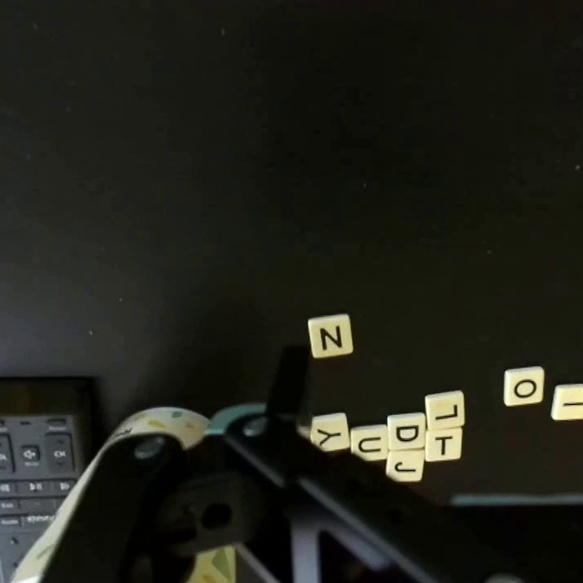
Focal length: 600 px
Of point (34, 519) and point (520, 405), point (520, 405) is lower.
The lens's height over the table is 251 mm.
